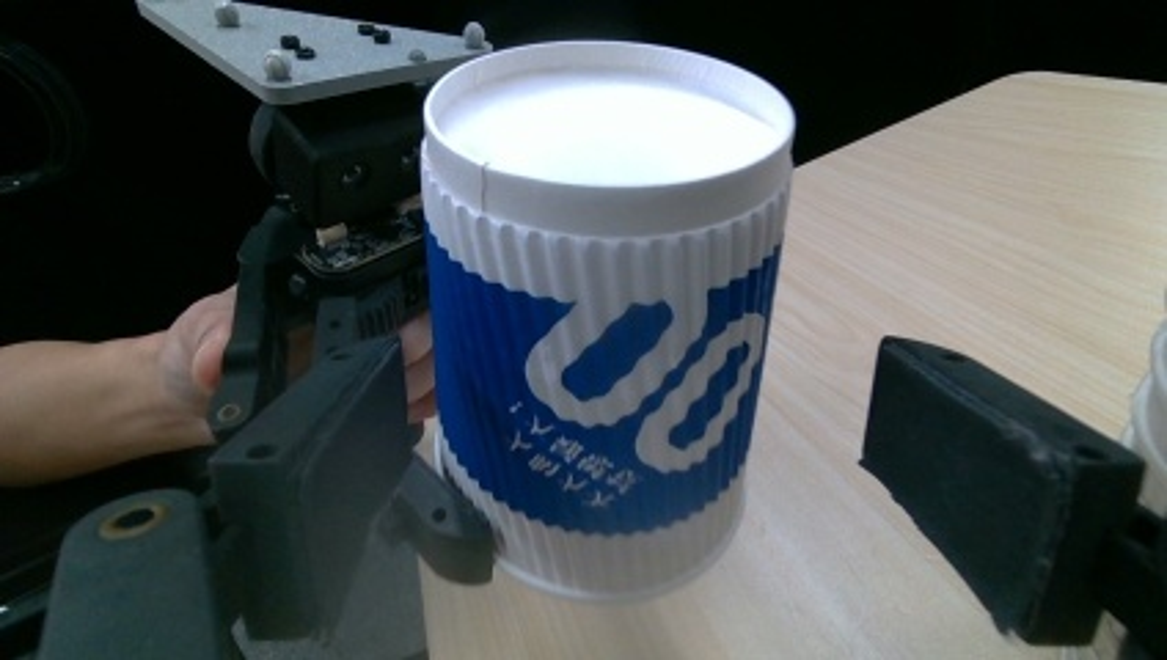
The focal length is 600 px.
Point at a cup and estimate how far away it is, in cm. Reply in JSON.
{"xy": [606, 144], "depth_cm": 9.2}
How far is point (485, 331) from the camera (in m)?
0.093
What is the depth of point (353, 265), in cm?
16.9
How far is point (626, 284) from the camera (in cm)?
8.2
